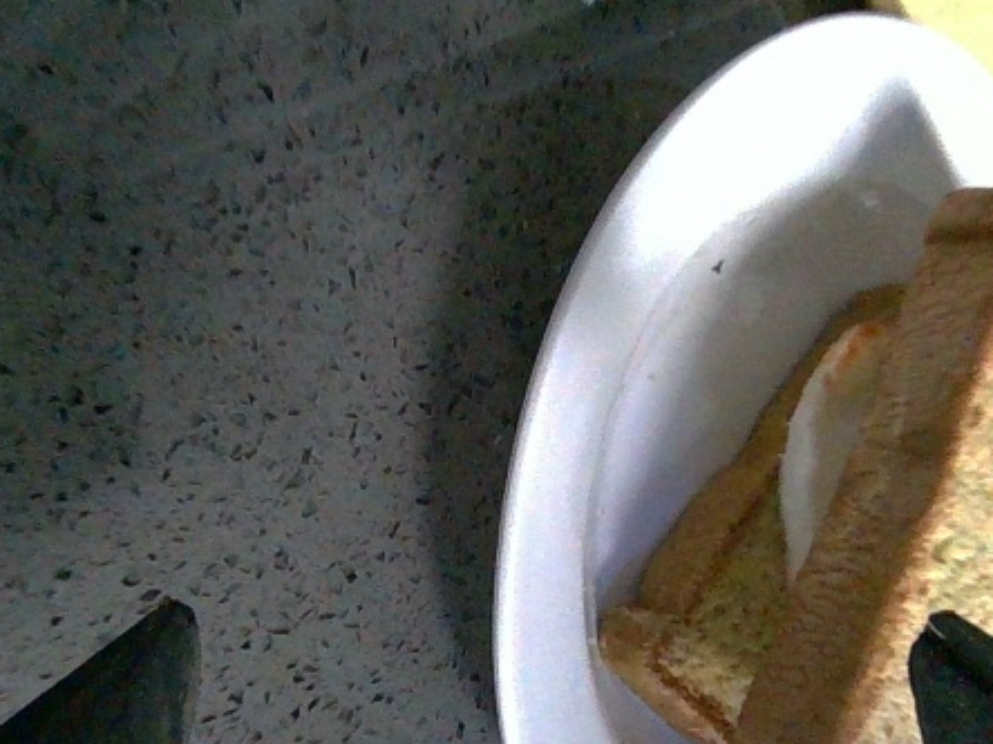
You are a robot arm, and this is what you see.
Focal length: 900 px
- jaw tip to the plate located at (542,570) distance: 3.9 cm.
